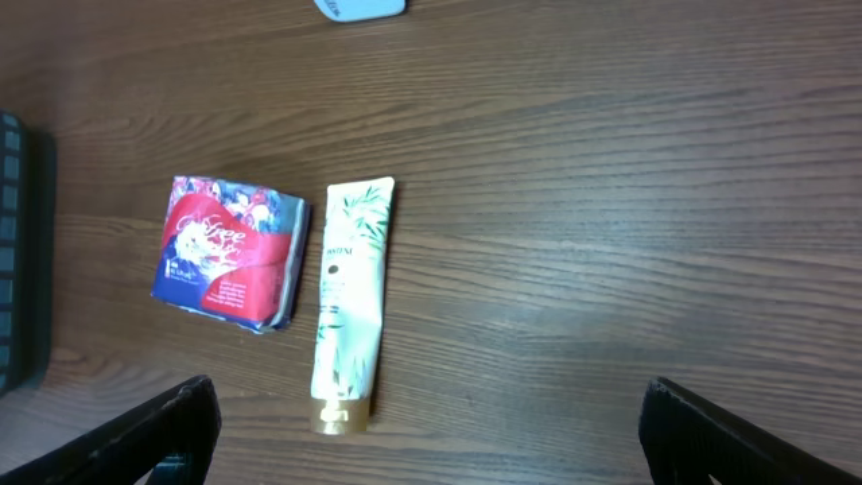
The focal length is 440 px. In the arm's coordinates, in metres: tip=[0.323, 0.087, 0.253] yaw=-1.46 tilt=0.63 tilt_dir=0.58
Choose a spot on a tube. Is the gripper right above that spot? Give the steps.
Tube: at (360, 200)
Going straight down, the gripper lands at: (533, 325)
Error right in the picture ≈ -0.144 m
Error up in the picture ≈ 0.105 m
Picture right, in the arm's axes = (cos(yaw), sin(yaw)) = (cos(-1.46), sin(-1.46)) = (0.111, -0.994)
Picture up, in the arm's axes = (-sin(yaw), cos(yaw)) = (0.994, 0.111)
Move = error right × picture right + error up × picture up = -0.144 × (0.111, -0.994) + 0.105 × (0.994, 0.111) = (0.088, 0.155) m
Goal = tip + move = (0.323, 0.087) + (0.088, 0.155) = (0.411, 0.242) m
Distance to move = √(0.088² + 0.155²) = 0.178 m
Lined up (within 0.02 m)? 0.178 ≥ 0.02, so no
